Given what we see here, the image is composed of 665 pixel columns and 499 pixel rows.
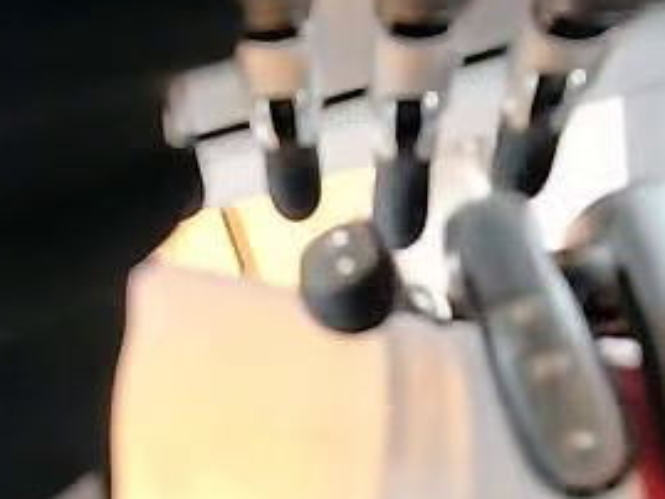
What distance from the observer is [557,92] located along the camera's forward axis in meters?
0.169

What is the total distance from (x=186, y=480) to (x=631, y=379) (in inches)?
3.03

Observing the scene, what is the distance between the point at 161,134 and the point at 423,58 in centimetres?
10.4

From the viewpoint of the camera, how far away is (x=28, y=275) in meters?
0.061

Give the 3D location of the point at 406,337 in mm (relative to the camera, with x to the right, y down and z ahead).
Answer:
(13, 15, 134)

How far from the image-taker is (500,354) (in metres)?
0.132

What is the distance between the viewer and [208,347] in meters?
0.129

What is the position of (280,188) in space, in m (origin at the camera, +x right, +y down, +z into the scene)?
(-0.014, -0.015, 0.209)

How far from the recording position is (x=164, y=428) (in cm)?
12.3

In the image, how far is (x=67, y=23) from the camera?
5.5 centimetres

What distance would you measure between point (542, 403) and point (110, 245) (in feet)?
0.272

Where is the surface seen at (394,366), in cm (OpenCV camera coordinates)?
(1.0, 2.0, 13.1)

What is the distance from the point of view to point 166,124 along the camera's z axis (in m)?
0.073

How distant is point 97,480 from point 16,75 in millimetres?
45

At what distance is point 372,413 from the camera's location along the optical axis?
0.127 metres

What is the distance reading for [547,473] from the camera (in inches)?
4.90

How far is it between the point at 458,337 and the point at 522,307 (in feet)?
0.038
